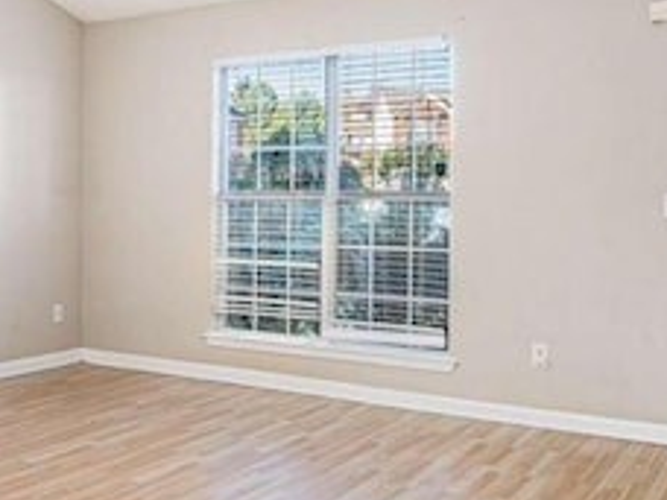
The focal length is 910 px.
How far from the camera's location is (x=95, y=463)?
4.30m

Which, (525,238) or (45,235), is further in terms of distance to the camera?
(45,235)

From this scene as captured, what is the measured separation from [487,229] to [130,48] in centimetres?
293

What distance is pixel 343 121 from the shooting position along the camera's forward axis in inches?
235

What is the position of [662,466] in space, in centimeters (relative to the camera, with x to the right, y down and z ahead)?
(150, 100, 471)

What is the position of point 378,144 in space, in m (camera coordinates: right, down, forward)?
(0.26, -0.68, 5.86)

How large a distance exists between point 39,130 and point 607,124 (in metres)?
3.76

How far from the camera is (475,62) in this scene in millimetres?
5440

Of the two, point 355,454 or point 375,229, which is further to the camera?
point 375,229

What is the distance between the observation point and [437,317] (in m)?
5.71

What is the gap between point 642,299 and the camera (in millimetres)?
5108

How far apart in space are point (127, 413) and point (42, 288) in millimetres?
1633

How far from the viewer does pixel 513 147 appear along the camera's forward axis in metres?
5.37

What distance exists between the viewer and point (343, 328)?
6.01 metres

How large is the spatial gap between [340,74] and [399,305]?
59.9 inches

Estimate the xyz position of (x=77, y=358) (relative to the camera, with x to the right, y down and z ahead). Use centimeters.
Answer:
(-196, 82, 682)

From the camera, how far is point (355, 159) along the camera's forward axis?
593cm

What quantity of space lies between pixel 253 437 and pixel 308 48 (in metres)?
2.54

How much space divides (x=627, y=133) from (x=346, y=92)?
1.73 meters

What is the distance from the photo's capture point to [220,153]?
6.37m
